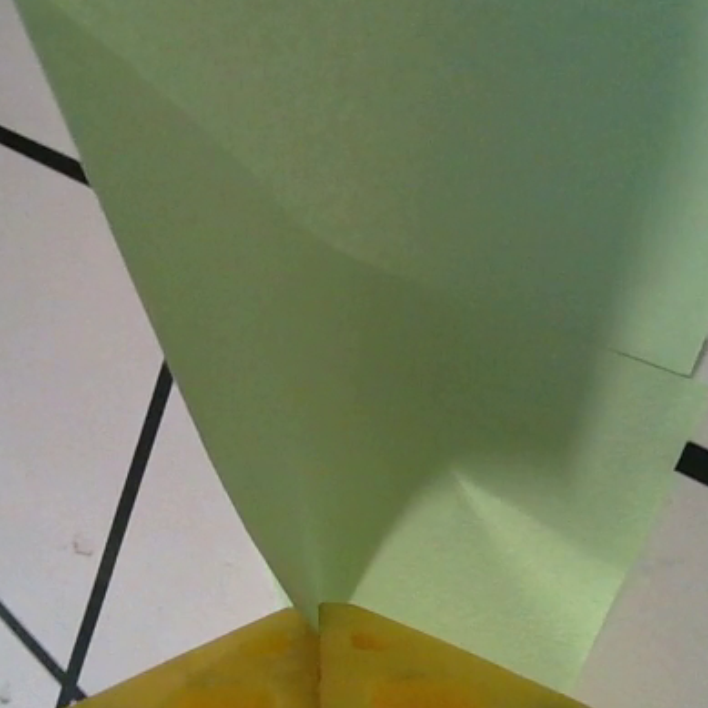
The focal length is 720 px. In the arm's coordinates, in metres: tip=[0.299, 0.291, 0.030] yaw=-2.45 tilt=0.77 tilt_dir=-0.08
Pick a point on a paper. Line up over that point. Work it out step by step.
Paper: at (408, 177)
Spot straight below the gripper: (386, 613)
Offset right in the picture: about 0.007 m
Offset up in the picture: about 0.064 m
Picture right, in the arm's axes = (cos(yaw), sin(yaw)) = (cos(-2.45), sin(-2.45)) = (-0.770, -0.638)
Picture up, in the arm's axes = (-sin(yaw), cos(yaw)) = (0.638, -0.770)
Move = offset right * picture right + offset up * picture up = 0.007 * (-0.770, -0.638) + 0.064 * (0.638, -0.770) = (0.035, -0.054) m
Target = tip + move = (0.299, 0.291) + (0.035, -0.054) = (0.334, 0.237) m
Distance to move = sqrt(0.035^2 + (-0.054)^2) = 0.064 m
Already lined up (within 0.02 m)? 0.064 >= 0.02, so no
